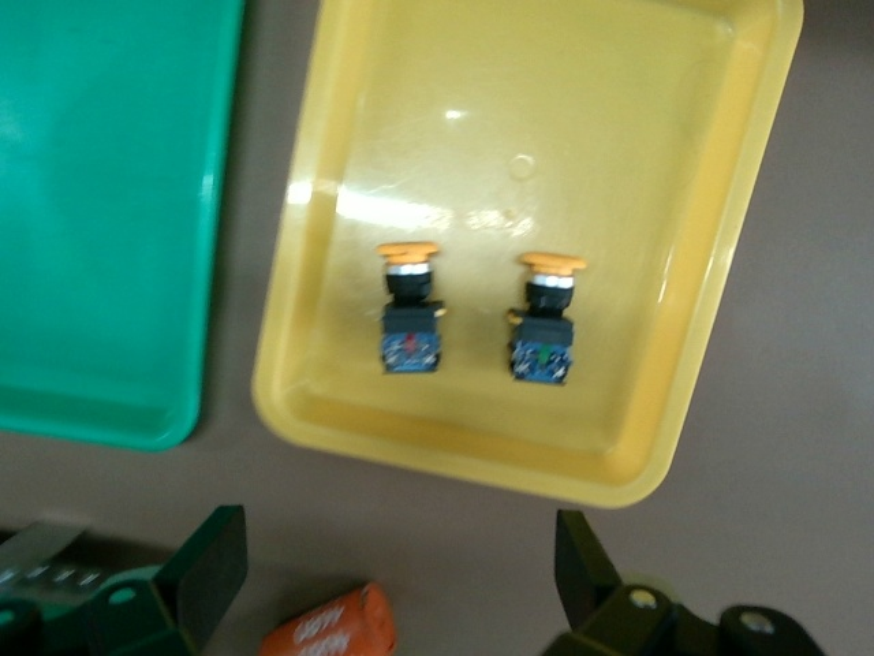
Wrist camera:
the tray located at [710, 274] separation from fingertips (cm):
25
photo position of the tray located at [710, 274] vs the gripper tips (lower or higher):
higher
